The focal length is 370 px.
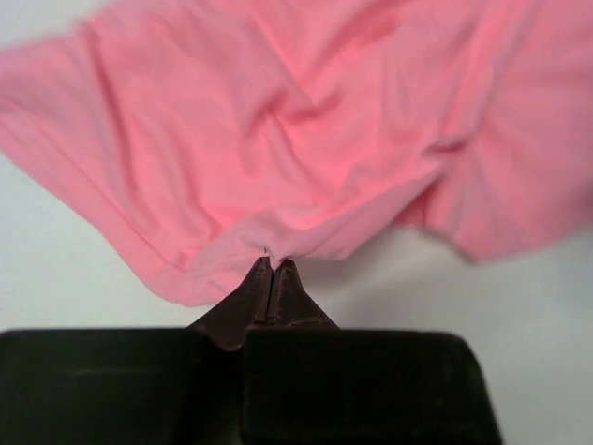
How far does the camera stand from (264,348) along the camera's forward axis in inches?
1.38

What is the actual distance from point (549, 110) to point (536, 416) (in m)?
0.212

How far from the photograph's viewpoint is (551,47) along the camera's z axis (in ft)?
0.835

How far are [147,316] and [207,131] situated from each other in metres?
0.153

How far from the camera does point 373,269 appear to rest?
0.886 feet

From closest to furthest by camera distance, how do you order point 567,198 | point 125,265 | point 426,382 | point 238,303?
point 426,382 < point 238,303 < point 567,198 < point 125,265

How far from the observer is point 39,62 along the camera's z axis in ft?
0.951

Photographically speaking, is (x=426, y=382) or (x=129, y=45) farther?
(x=129, y=45)

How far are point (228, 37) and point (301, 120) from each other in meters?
0.082

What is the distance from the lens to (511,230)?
249 mm

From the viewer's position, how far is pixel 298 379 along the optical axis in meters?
0.032

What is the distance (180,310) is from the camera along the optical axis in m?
0.286

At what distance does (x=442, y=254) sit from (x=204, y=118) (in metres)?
0.203

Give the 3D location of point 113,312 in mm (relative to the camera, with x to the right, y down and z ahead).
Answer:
(-149, 73, 294)

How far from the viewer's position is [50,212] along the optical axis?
30.2 cm

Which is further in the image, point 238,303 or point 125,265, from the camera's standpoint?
point 125,265

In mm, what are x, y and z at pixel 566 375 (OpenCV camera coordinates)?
(187, 106, 254)

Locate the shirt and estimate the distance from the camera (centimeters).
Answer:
(306, 119), 27.3 centimeters
